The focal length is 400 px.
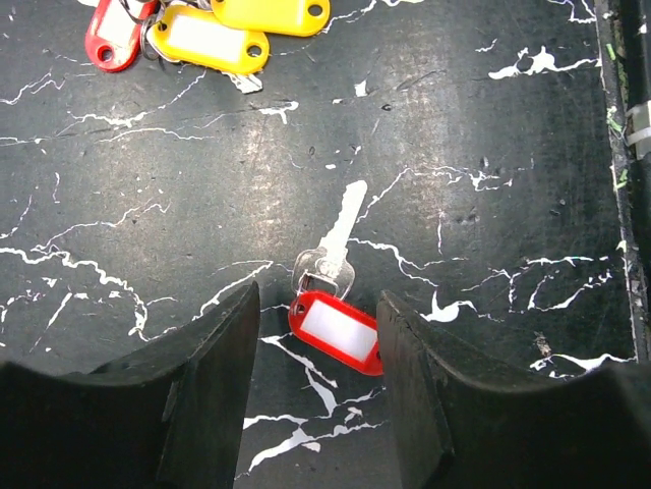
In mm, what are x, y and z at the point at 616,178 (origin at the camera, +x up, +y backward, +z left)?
(28, -159, -121)

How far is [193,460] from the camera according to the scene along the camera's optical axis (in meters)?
0.076

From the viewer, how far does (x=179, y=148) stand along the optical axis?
0.168 meters

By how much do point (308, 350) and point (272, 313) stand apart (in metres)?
0.022

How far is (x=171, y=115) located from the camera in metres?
0.168

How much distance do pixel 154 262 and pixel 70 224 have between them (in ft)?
0.133

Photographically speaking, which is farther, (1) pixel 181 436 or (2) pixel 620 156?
(2) pixel 620 156

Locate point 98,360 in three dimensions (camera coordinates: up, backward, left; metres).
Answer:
(-0.049, -0.171, 0.095)

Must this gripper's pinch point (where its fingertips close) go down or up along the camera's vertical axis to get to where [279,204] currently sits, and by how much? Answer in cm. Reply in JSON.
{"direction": "up", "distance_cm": 3.7}

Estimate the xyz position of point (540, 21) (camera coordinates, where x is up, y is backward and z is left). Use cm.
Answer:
(9.1, -15.9, -9.0)

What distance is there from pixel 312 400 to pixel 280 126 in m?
0.115

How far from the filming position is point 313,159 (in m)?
0.165

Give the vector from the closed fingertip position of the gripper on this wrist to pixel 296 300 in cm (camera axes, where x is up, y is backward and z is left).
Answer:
(-0.3, -1.5, 0.7)

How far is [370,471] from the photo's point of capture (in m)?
0.166

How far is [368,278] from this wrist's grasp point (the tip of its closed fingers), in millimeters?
28

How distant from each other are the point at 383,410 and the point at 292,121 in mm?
125

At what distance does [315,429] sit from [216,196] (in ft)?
0.348

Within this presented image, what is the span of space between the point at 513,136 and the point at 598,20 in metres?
0.058

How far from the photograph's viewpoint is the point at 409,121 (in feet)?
0.534

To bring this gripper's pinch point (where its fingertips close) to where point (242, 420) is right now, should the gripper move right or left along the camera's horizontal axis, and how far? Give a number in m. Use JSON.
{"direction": "left", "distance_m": 0.021}

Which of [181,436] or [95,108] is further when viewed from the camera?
[95,108]

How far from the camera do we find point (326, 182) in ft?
0.541

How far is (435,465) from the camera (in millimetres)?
70

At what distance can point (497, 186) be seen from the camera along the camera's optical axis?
16.1 cm

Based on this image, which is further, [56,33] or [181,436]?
[56,33]
